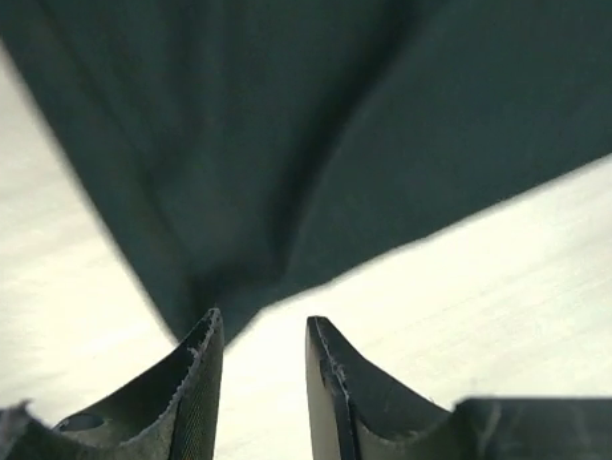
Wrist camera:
### When you look at this picture and think about how far things are from the camera, which would you say is nearer, pixel (555, 277) or pixel (11, 8)?
pixel (11, 8)

### Tell me the distance from the camera to pixel (409, 49). Use cm. Number only.
24

### the depth at pixel (146, 16), in cm? Number only.
20

### What is the distance between the camera and pixel (240, 430), in cm? Number only.
29

